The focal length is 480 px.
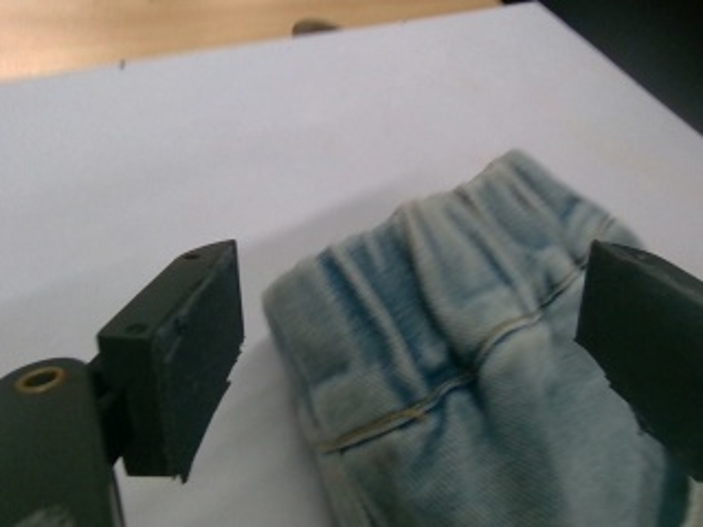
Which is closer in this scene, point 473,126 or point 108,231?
point 108,231

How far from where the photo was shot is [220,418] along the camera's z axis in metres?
0.146

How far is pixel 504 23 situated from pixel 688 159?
182mm

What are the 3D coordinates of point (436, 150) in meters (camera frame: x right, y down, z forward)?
(0.046, -0.062, 0.261)

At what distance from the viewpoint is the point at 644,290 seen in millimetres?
81

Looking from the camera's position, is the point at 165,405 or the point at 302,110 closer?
the point at 165,405

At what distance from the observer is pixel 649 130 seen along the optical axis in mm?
365

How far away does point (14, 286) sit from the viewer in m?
0.148

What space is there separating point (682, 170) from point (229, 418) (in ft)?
1.193

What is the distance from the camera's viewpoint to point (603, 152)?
1.053 feet

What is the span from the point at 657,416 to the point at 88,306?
0.154 m

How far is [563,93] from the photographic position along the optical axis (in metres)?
0.353

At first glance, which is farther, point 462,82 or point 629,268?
point 462,82

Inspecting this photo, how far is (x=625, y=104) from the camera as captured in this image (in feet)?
1.244

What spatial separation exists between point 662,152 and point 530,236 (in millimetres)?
278

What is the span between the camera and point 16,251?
155 mm

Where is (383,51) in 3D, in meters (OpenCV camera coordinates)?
(0.020, -0.135, 0.304)

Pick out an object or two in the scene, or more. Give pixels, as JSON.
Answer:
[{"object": "gathered waistband", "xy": [447, 363]}]
